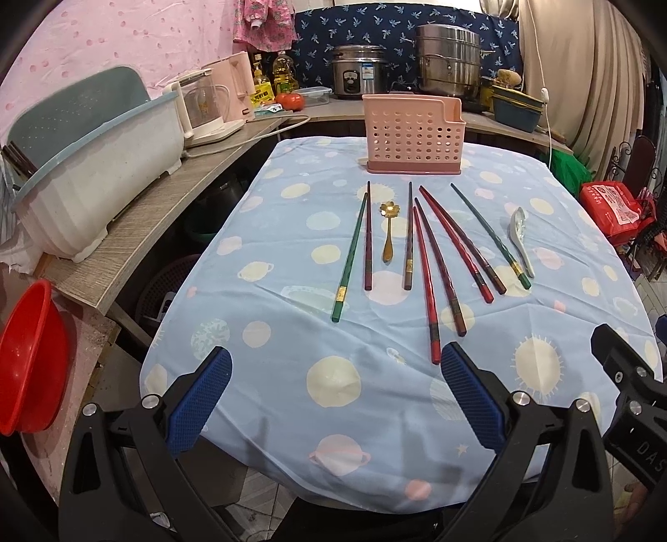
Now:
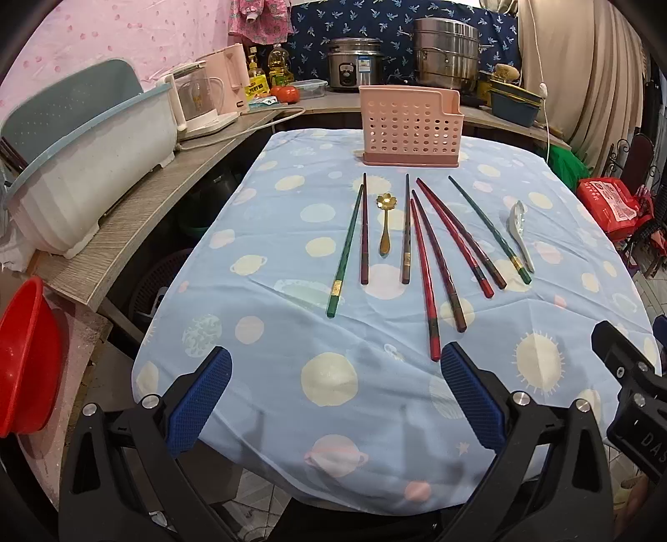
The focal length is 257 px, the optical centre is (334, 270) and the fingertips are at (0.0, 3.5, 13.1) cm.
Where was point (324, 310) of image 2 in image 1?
[328, 315]
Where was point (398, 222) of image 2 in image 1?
[401, 230]
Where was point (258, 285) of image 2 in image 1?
[265, 291]
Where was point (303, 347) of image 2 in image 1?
[308, 351]
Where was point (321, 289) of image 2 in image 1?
[326, 295]
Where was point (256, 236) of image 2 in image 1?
[263, 243]
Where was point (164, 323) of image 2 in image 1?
[173, 327]
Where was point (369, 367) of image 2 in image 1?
[372, 370]
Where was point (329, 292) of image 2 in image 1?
[334, 298]
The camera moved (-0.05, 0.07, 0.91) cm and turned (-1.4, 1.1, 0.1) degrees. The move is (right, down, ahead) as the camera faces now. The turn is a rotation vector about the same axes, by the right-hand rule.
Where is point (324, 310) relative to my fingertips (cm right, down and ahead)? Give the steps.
In image 1: (328, 315)
Lens distortion: small
Without the rotation = (328, 315) rotated by (1.4, -1.1, -0.1) degrees = (323, 309)
Shift in x = 323 - 324 = -1 px, too small to triangulate
Depth by eye ≈ 24.0 cm
Right of the camera = (x - centre x) * depth / focal length = (324 - 334) * 24.0 / 257 = -0.9 cm
Down from the camera = (y - centre y) * depth / focal length = (310 - 270) * 24.0 / 257 = 3.7 cm
Offset = (right, down, depth) - fingertips = (-0.9, 3.7, 24.0) - (0.0, 3.5, 13.1) = (-0.9, 0.2, 10.9) cm
Between the fingers? no
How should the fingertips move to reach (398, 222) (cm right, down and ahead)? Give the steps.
In image 1: (401, 230)
Lens distortion: small
Without the rotation = (401, 230) rotated by (1.4, -1.1, -0.1) degrees = (396, 224)
Shift in x = 396 - 398 = -2 px, too small to triangulate
Depth by eye ≈ 32.0 cm
Right of the camera ≈ 8.3 cm
Down from the camera ≈ -6.1 cm
Offset = (right, down, depth) - fingertips = (8.3, -6.1, 32.0) - (0.0, 3.5, 13.1) = (8.3, -9.6, 18.9) cm
Between the fingers? no
